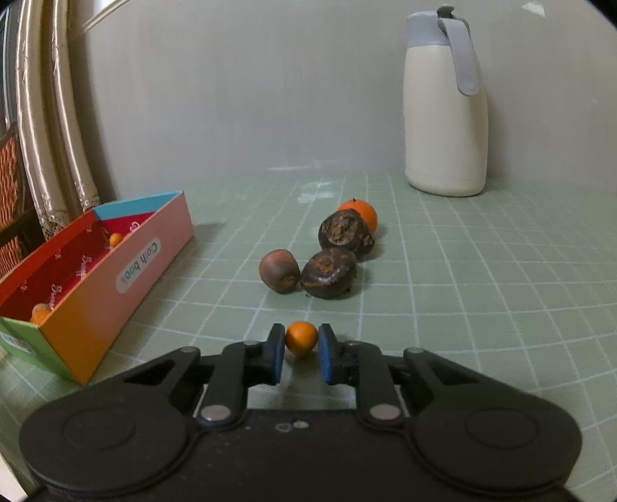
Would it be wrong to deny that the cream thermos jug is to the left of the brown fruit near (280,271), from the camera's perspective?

No.

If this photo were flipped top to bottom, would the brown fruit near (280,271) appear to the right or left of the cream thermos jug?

Left.

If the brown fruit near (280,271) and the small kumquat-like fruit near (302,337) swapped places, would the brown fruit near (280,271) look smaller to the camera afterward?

No.

